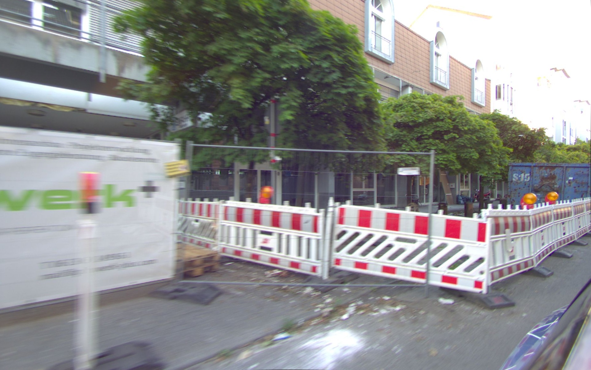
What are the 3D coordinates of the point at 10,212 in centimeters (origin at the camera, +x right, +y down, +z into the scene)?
(-278, 30, 302)

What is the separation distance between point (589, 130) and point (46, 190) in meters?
88.3

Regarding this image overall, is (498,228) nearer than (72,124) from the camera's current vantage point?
Yes

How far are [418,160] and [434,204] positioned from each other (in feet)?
40.2

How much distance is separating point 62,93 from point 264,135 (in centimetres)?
674

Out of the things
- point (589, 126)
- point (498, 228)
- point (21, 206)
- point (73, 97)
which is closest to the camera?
point (21, 206)

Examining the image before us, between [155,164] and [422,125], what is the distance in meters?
8.30

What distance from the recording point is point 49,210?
3200 millimetres

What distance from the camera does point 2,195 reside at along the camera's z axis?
2.98m

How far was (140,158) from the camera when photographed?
376cm

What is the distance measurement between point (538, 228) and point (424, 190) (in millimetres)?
17674

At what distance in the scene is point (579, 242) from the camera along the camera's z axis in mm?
8052

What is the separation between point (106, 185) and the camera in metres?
3.53

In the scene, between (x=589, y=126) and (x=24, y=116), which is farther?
(x=589, y=126)

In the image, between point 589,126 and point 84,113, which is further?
point 589,126

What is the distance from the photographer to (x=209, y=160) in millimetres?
6444

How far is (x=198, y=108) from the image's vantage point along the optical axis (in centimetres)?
797

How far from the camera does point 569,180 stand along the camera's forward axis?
11.3 m

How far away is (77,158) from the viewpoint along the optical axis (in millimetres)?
3359

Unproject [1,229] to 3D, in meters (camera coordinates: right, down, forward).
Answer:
(-2.84, 0.45, 2.99)

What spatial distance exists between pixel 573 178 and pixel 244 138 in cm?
1219

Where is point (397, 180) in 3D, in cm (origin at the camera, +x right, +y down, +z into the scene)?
(691, -7, 1999)

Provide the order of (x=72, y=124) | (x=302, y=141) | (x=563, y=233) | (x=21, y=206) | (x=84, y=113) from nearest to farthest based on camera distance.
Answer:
(x=21, y=206), (x=302, y=141), (x=563, y=233), (x=84, y=113), (x=72, y=124)
